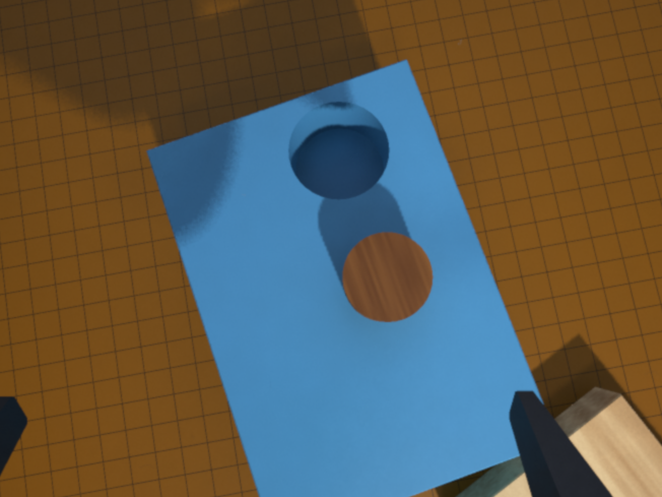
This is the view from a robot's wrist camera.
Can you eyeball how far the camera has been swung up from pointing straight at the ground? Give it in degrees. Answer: 8
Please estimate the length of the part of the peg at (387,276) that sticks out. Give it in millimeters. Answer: 16
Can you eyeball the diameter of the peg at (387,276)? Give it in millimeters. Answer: 27
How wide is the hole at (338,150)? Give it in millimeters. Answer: 34
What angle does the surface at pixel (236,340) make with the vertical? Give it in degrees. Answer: 90
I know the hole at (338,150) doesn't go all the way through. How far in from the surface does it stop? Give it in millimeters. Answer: 24
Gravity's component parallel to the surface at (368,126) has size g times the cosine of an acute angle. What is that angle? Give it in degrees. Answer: 0
